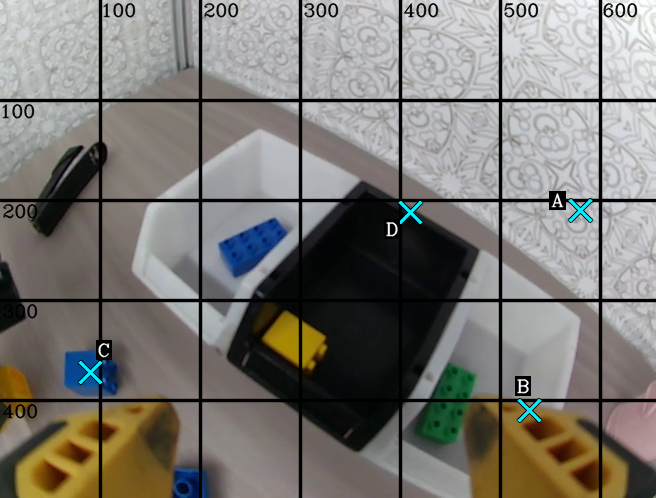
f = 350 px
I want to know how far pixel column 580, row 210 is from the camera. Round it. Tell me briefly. About 32 cm.
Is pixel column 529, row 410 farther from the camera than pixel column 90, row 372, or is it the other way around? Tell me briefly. Pixel column 90, row 372 is the more distant one.
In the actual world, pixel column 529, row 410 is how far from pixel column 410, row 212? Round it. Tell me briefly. About 22 cm apart.
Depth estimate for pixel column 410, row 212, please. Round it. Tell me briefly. Roughly 28 cm.
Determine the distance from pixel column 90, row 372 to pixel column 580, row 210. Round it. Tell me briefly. Around 53 cm.
